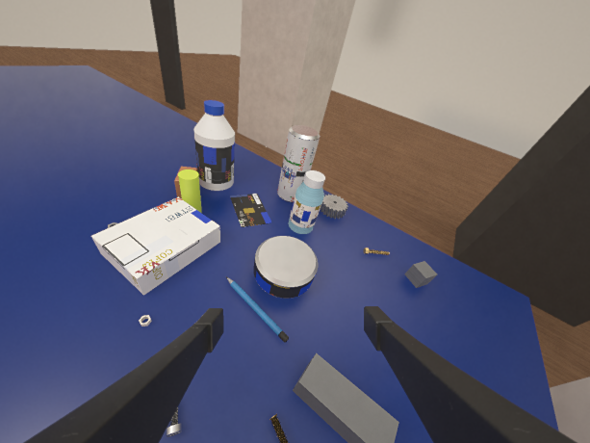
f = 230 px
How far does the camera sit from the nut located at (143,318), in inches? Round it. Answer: 10 in.
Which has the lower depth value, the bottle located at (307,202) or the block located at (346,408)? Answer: The block.
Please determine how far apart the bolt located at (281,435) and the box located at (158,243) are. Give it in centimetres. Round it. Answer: 24 cm.
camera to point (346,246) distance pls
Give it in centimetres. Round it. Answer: 39 cm.
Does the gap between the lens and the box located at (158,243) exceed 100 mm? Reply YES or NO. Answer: YES.
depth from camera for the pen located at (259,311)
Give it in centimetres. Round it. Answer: 27 cm.
